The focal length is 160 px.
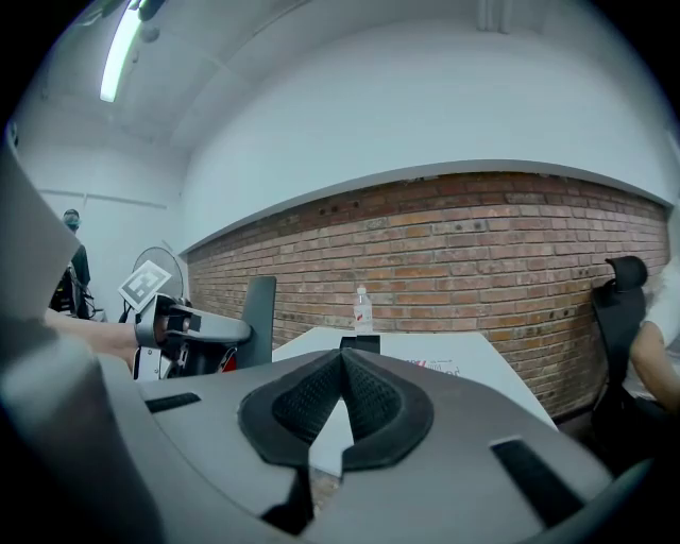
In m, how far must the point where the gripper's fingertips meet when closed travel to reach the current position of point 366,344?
0.365

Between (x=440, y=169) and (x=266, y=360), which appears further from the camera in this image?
(x=440, y=169)

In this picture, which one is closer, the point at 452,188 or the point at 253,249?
the point at 452,188

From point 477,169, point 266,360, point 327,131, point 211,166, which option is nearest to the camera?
point 266,360

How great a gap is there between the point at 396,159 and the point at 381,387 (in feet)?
2.342

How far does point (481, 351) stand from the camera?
0.403 meters

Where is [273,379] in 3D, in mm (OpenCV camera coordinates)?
(-33, 54, 67)

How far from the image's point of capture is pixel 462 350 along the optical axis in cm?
44.3

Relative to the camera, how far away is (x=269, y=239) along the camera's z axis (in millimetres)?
1021

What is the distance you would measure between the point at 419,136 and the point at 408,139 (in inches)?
1.82

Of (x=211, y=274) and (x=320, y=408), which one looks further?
(x=211, y=274)

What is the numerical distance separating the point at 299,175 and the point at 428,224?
2.183ft

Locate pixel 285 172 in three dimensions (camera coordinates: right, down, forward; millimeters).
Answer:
(-305, -538, 775)

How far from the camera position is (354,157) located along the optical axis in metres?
0.612

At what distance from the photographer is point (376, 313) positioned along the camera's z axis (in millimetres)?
729

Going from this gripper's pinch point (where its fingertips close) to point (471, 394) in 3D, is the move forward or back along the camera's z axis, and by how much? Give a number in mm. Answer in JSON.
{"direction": "back", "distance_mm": 60}

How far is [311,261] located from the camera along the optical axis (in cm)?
87.7

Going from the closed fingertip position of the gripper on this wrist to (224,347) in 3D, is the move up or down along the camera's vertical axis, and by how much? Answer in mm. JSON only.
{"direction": "down", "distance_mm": 45}

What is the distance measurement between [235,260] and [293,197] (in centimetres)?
84.4

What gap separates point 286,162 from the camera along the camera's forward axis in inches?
30.41

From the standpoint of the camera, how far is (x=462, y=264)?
22.58 inches

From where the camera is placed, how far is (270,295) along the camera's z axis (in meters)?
0.212

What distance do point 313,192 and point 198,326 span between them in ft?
2.367

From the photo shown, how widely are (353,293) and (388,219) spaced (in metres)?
0.389

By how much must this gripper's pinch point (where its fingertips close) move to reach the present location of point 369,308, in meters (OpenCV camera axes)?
(0.114, 0.091, 0.488)

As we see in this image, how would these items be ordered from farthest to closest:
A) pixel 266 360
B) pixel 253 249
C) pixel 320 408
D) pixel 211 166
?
pixel 211 166 → pixel 253 249 → pixel 266 360 → pixel 320 408

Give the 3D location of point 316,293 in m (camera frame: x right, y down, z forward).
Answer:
(-0.136, 0.126, 0.866)
